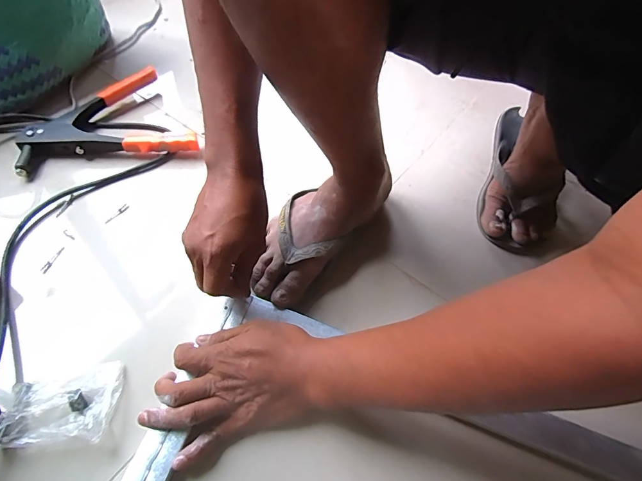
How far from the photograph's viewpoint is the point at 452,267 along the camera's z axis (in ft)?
1.631

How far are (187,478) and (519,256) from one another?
0.471m

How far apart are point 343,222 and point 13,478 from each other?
0.388m

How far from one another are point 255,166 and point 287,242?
106 mm

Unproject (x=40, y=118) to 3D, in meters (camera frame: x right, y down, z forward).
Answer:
(-0.438, -0.191, 0.559)

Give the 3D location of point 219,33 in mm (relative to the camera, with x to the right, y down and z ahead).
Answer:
(-87, -177, 310)

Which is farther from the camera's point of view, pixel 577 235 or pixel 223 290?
pixel 577 235

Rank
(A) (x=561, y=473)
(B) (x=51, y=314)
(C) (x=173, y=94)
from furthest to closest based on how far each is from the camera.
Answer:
(C) (x=173, y=94), (B) (x=51, y=314), (A) (x=561, y=473)

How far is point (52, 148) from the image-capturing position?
0.514 meters

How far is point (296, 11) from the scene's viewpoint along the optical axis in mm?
227

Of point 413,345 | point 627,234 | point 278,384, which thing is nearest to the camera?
point 627,234

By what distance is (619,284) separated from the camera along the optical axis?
0.502 feet

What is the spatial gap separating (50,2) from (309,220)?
1.738 feet

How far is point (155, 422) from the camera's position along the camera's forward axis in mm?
319

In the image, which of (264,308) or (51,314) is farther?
(51,314)

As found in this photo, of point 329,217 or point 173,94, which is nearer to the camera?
point 329,217

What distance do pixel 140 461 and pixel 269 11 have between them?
36.4 cm

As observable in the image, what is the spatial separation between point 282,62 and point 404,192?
33.3cm

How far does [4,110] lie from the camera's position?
53.5cm

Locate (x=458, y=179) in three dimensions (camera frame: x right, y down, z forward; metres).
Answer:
(0.214, -0.096, 0.583)

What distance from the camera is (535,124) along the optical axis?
0.472m

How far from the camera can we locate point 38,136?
0.512m

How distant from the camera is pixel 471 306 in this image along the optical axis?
21.8 cm
